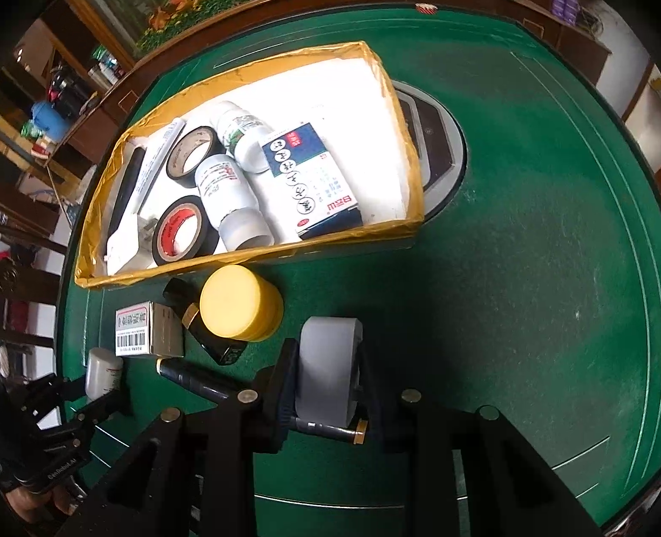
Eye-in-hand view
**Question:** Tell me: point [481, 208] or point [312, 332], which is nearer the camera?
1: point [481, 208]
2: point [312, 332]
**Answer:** 2

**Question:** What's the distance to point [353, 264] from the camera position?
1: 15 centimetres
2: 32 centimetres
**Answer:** 1

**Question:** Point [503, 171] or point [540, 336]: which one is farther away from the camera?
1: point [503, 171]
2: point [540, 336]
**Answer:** 1

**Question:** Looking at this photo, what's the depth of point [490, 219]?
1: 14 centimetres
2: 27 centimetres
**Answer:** 1

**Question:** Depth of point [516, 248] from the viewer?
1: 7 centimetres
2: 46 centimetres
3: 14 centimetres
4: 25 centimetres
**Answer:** 3

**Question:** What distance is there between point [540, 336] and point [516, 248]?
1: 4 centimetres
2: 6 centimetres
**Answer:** 2

